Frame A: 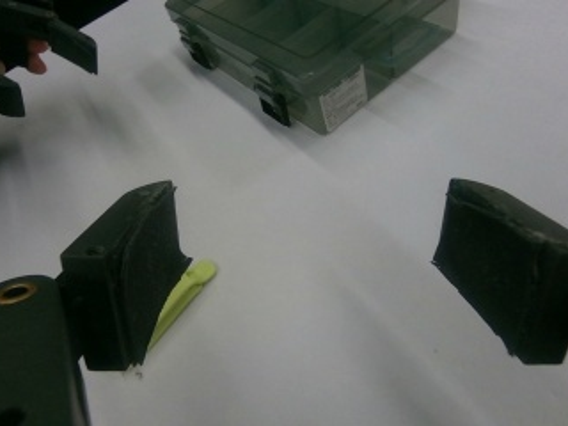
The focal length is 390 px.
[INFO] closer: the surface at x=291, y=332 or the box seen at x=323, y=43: The surface at x=291, y=332.
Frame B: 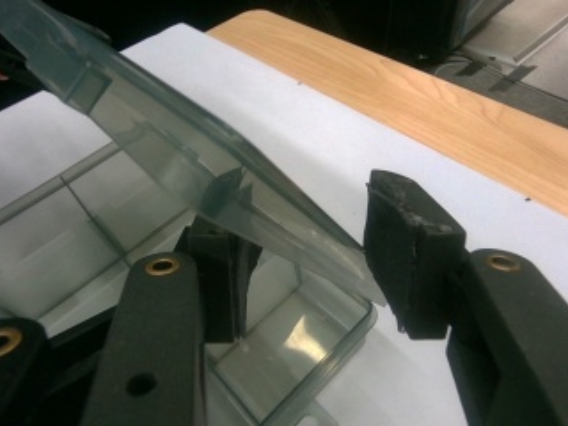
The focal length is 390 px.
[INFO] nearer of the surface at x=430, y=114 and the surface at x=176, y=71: The surface at x=430, y=114.
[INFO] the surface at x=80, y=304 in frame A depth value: 0.071m.
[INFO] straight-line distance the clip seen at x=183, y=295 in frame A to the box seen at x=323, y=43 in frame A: 0.161m.
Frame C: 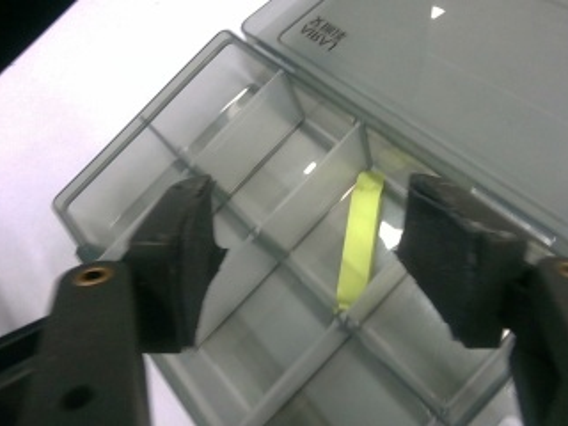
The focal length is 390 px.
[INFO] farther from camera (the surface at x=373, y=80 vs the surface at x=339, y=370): The surface at x=373, y=80.
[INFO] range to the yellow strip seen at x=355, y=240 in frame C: 0.174m.
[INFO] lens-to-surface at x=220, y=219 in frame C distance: 0.212m.
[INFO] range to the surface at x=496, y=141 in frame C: 0.183m.
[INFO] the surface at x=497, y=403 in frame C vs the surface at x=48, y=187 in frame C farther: The surface at x=48, y=187 in frame C.
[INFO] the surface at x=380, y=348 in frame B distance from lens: 0.190m.
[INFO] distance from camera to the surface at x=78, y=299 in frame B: 0.228m.
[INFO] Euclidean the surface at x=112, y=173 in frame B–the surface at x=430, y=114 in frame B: 0.251m.
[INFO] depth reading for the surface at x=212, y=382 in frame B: 0.188m.
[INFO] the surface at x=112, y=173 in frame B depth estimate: 0.258m.
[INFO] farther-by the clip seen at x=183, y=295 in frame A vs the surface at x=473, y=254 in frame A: 0.107m.
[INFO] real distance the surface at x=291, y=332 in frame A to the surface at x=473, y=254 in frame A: 0.105m.
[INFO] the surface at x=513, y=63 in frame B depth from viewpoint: 1.455m.
